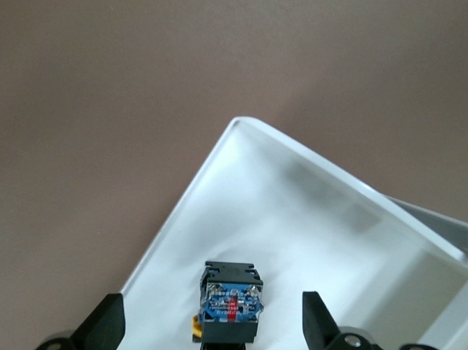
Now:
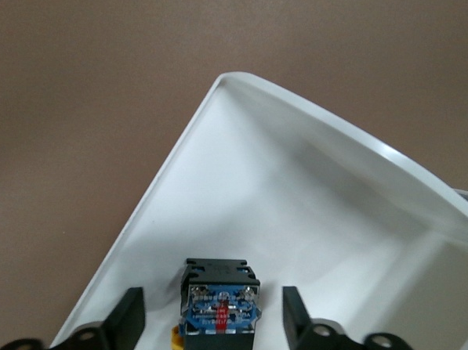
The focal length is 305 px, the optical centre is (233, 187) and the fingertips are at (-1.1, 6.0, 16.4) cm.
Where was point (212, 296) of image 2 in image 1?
[225, 292]
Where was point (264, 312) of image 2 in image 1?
[267, 306]
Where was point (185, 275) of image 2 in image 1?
[204, 274]
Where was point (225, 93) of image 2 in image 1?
[239, 132]
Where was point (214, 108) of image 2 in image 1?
[230, 143]
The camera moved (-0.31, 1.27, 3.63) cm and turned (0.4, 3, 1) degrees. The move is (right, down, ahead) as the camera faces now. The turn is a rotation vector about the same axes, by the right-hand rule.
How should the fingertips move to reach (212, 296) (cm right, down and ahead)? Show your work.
Match in image 1: (225, 292)
Lens distortion: small
Without the rotation = (225, 292) rotated by (-0.4, -3, -1) degrees = (211, 295)
Disparity in x = 211 − 212 = -1 px, too small to triangulate
Estimated depth ≈ 13.8 cm
Right of the camera = (x − centre x) × depth ÷ focal length = (212 − 233) × 13.8 ÷ 305 = -1.0 cm
Down from the camera = (y − centre y) × depth ÷ focal length = (296 − 187) × 13.8 ÷ 305 = 4.9 cm
Offset = (right, down, depth) − fingertips = (-1.0, 4.9, 13.8) − (-1.1, 6.0, 16.4) = (0.1, -1.1, -2.6) cm
If I closed now, would that point be between the fingertips? maybe
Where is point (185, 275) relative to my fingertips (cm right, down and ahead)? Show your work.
Match in image 1: (204, 274)
Lens distortion: small
Without the rotation = (204, 274) rotated by (-0.4, -3, -1) degrees = (189, 277)
Disparity in x = 189 − 185 = 4 px, too small to triangulate
Estimated depth ≈ 14.5 cm
Right of the camera = (x − centre x) × depth ÷ focal length = (185 − 233) × 14.5 ÷ 305 = -2.3 cm
Down from the camera = (y − centre y) × depth ÷ focal length = (275 − 187) × 14.5 ÷ 305 = 4.2 cm
Offset = (right, down, depth) − fingertips = (-2.3, 4.2, 14.5) − (-1.1, 6.0, 16.4) = (-1.2, -1.8, -1.9) cm
If I closed now, would that point be between the fingertips? no
